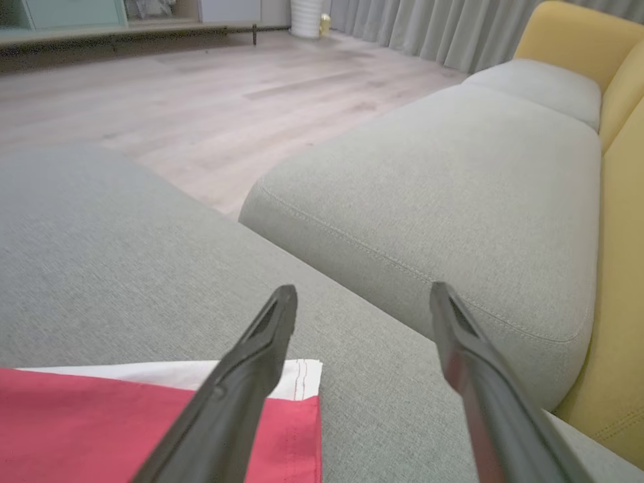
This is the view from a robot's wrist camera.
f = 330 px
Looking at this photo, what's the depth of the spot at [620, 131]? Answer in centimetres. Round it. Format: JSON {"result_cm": 95}
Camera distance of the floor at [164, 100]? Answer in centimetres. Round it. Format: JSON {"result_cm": 164}
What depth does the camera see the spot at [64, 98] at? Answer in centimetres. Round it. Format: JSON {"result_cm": 155}
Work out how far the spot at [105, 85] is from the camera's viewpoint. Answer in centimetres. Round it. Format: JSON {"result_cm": 171}
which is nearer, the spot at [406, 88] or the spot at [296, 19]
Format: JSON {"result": "spot at [406, 88]"}
